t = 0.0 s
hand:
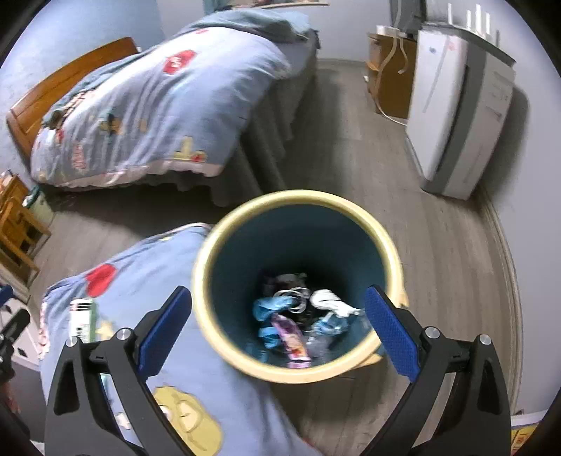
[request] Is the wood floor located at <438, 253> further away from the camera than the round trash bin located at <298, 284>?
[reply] yes
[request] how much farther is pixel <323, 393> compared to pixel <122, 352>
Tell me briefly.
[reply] About 298 millimetres.
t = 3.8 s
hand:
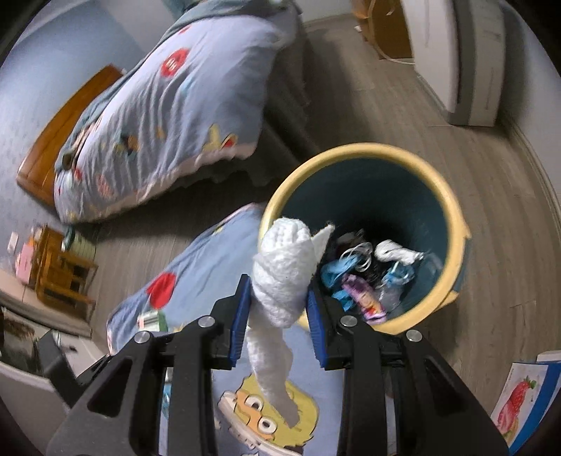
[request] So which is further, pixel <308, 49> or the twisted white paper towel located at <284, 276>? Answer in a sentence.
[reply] Pixel <308, 49> is more distant.
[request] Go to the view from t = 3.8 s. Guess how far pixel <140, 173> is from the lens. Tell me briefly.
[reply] Maybe 549 millimetres.
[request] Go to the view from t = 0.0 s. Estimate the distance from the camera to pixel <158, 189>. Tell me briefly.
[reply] About 794 millimetres from the camera.
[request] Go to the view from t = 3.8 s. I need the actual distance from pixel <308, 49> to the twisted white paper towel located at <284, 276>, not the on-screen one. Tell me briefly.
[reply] Roughly 1767 millimetres.
